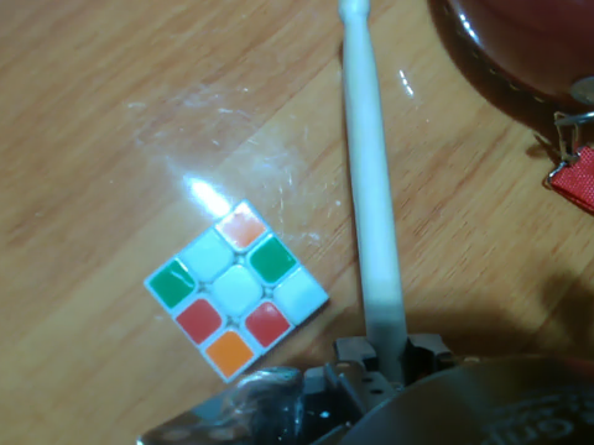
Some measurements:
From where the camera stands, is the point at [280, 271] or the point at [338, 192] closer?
point at [280, 271]

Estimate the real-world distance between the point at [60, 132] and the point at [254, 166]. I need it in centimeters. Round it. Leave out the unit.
10

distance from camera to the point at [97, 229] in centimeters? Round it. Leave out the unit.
28

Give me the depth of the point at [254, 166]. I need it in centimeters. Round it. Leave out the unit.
29

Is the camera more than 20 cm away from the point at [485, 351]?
yes

